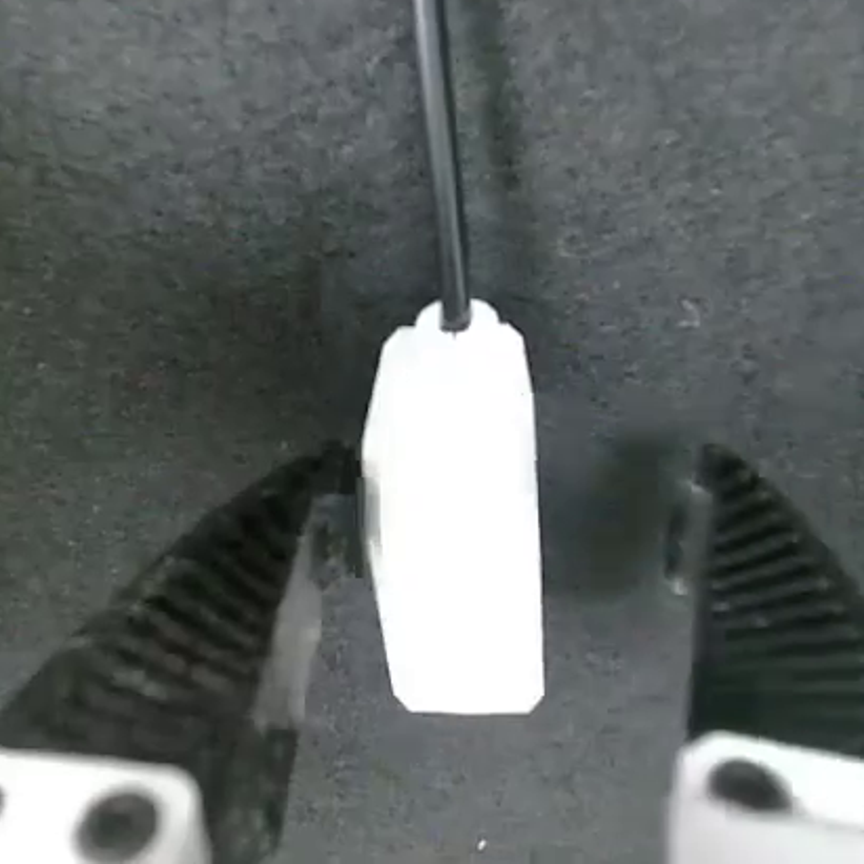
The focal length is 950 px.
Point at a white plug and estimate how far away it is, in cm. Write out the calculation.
Pixel: (453, 505)
Edges: (364, 513), (537, 506)
Size in pixels = sqrt((537 - 364)**2 + (513 - 506)**2) = 173 px
Real size ~ 2.3 cm
Depth = focal length * real size / size in pixels = 950 * 2.3 / 173 = 12.6 cm
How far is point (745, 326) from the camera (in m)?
0.130
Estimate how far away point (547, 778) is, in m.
0.187
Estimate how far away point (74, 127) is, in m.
0.120
